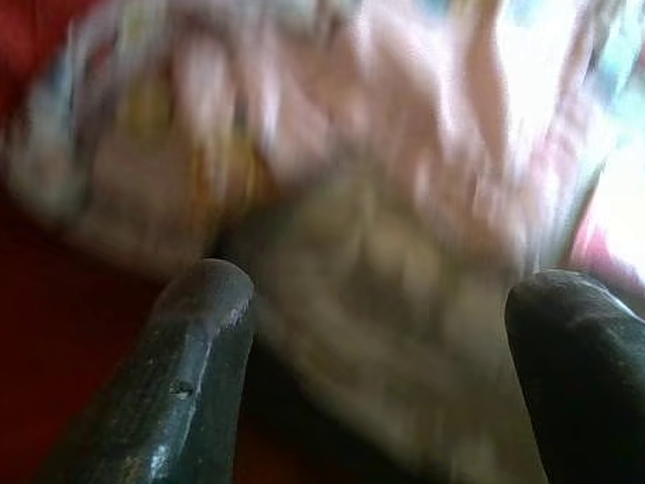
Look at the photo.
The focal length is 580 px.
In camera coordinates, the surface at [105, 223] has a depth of 0.548 metres.
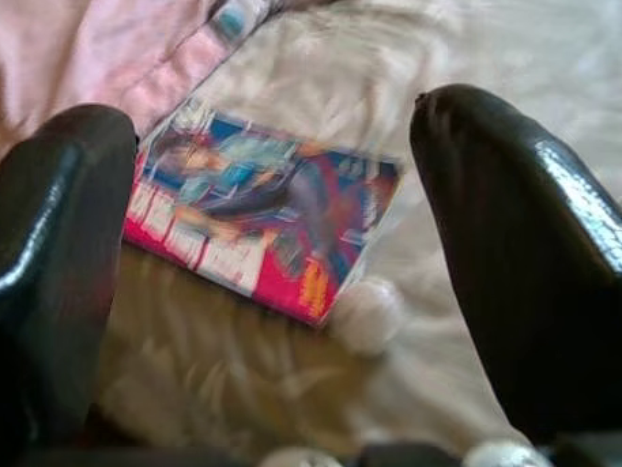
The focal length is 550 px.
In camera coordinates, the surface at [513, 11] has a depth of 0.628 metres.
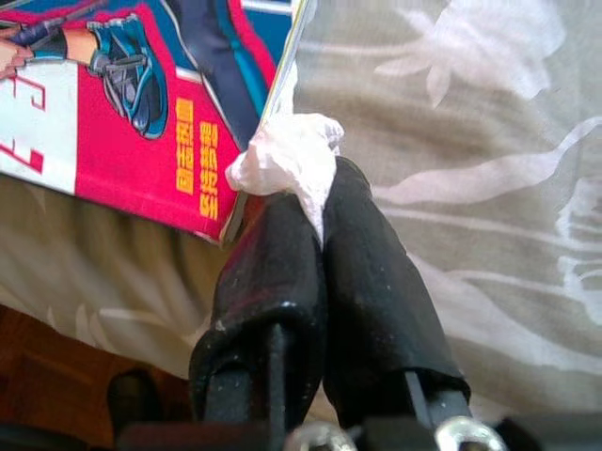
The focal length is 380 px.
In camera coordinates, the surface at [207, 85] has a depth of 0.123 metres.
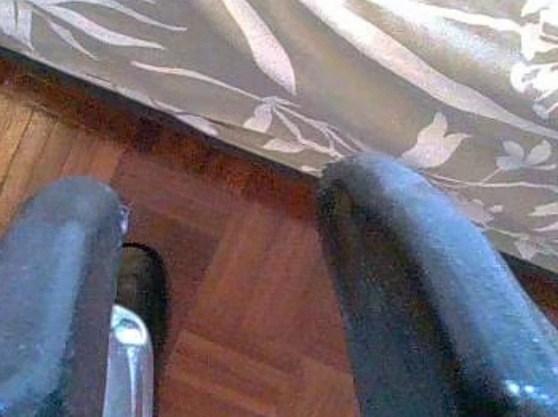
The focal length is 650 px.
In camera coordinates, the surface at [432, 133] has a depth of 0.372 metres.
